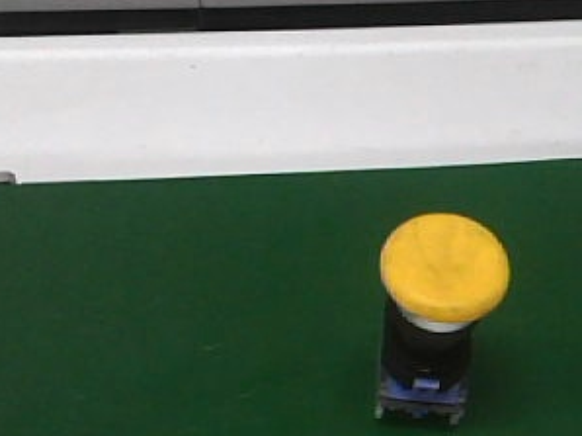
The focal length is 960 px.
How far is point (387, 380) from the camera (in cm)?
32.2
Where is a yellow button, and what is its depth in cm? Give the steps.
Pixel: (444, 264)
Edges: (381, 267), (508, 267)
Apparent size = 508 − 381 = 127 px
Actual size ≈ 3.7 cm
Depth = focal length × actual size / apparent size = 960 × 3.7 / 127 = 28.0 cm
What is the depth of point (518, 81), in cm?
52.8
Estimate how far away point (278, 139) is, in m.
0.496
